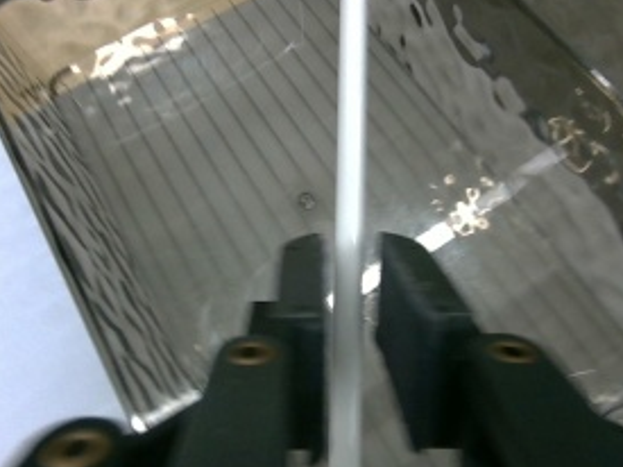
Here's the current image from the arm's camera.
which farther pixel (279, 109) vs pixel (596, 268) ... Pixel (279, 109).
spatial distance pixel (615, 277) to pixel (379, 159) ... 10.0 centimetres.
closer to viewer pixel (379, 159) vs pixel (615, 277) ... Pixel (615, 277).
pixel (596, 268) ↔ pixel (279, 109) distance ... 14.5 centimetres.
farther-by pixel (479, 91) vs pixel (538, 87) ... 2.8 centimetres.
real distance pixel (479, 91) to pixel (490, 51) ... 2.0 centimetres.
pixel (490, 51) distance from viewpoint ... 17.0 centimetres.
